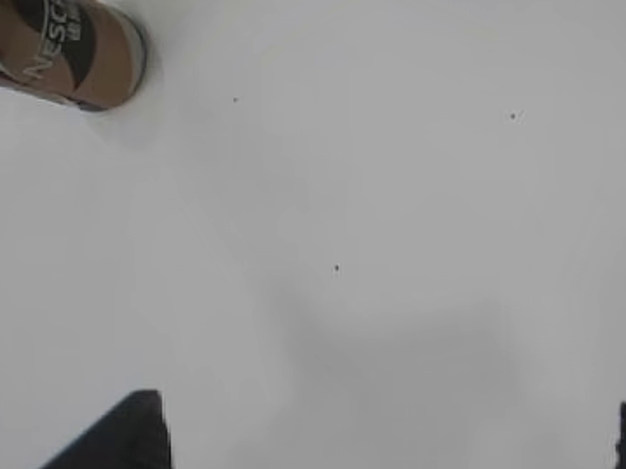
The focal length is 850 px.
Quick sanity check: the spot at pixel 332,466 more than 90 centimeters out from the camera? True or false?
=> false
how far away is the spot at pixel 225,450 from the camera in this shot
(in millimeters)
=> About 428 millimeters from the camera.
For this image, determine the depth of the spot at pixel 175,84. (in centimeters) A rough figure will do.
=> Estimated at 47 centimeters.
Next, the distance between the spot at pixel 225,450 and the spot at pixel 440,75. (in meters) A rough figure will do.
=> approx 0.21 meters
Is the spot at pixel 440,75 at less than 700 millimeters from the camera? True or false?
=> true
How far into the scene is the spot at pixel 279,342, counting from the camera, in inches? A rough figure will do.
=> It's about 16 inches away.
